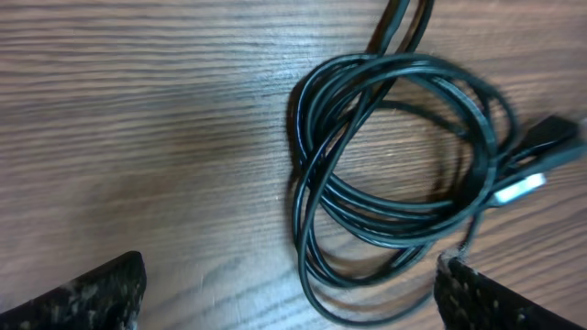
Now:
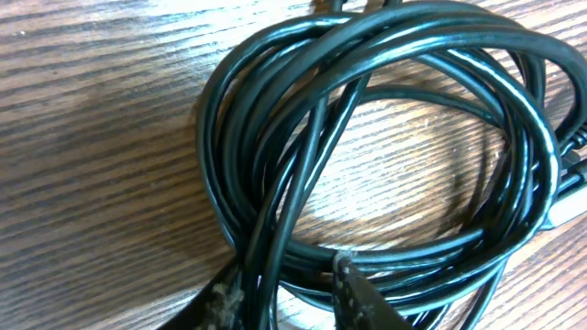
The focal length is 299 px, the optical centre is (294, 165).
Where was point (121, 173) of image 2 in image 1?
[248, 120]
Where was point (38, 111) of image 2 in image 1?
[219, 80]
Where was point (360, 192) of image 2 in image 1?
[376, 163]
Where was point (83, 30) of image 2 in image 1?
[250, 46]
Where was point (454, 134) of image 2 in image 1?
[441, 141]
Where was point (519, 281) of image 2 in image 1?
[485, 264]
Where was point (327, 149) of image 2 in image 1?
[361, 124]
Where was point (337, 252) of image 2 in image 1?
[357, 192]
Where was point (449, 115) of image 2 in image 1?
[439, 127]
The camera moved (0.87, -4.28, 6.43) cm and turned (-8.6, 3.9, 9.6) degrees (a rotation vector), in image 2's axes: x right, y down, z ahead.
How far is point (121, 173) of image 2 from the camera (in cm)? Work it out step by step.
Match in image 1: (248, 120)
Lens distortion: small
Without the rotation = (248, 120) rotated by (8.6, -3.9, -9.6) degrees = (214, 83)
Parallax in x = 214 - 121 = 93 px
Pixels from centre = 214 - 294 = -80 px
Depth = (focal length * move right - pixels from centre * move ahead) / parallax = (299 * 0.87 - (-80) * 6.43) / 93 = (260.13 - (-514.4)) / 93 = 774.53 / 93 = 8.3 cm
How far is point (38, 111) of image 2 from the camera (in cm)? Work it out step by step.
Match in image 1: (219, 80)
Lens distortion: small
Without the rotation = (219, 80) rotated by (8.6, -3.9, -9.6) degrees = (174, 44)
Parallax in x = 174 - 38 = 136 px
Pixels from centre = 174 - 294 = -120 px
Depth = (focal length * move right - pixels from centre * move ahead) / parallax = (299 * 0.87 - (-120) * 6.43) / 136 = (260.13 - (-771.6)) / 136 = 1031.73 / 136 = 7.6 cm
